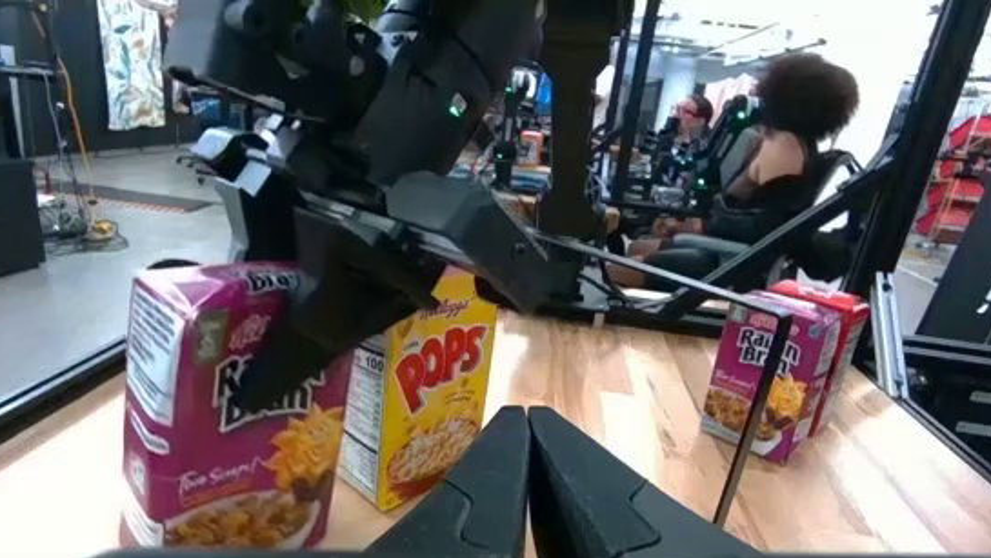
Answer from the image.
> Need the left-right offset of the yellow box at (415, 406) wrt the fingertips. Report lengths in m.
left: 0.04m
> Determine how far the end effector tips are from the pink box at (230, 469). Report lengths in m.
~0.16m
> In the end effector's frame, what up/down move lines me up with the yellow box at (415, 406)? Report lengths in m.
down: 0.08m
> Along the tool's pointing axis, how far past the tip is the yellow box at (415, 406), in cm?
~17cm
